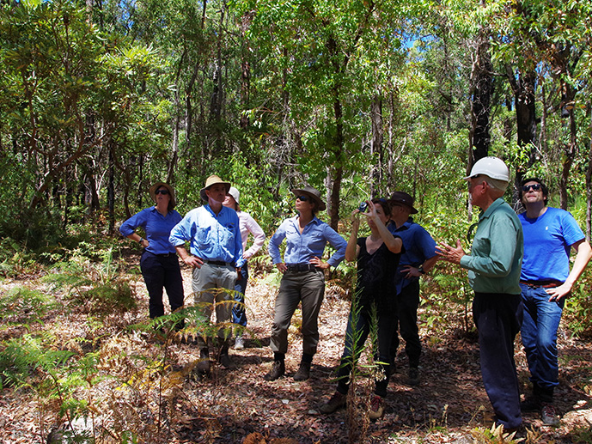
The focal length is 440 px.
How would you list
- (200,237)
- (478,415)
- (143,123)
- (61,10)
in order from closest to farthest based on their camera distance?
(478,415) < (200,237) < (61,10) < (143,123)

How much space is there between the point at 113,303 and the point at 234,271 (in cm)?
212

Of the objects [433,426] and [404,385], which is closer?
[433,426]

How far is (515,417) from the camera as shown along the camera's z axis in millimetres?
3377

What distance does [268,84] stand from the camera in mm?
15024

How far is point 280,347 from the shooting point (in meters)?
4.77

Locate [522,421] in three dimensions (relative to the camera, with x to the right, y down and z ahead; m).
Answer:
(1.95, 1.72, 3.86)

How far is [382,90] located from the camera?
1118 cm

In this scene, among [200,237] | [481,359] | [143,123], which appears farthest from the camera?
[143,123]

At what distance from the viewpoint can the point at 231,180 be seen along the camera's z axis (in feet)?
38.2

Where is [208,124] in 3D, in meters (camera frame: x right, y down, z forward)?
(-3.89, -4.33, 19.36)

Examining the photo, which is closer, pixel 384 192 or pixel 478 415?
pixel 478 415

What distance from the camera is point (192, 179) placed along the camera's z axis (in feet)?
54.5

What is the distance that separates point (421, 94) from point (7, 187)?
12.8m

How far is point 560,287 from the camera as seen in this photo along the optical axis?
3.93 metres

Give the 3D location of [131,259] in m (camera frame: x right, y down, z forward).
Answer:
(-4.74, 1.08, 12.50)

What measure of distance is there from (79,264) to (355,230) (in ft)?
20.9

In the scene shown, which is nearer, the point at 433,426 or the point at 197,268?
the point at 433,426

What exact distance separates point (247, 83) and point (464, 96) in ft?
44.0

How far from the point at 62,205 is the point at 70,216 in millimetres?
2282

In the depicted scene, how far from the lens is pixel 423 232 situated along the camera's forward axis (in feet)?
16.1

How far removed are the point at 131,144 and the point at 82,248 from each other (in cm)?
396

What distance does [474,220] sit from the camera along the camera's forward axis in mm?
7886
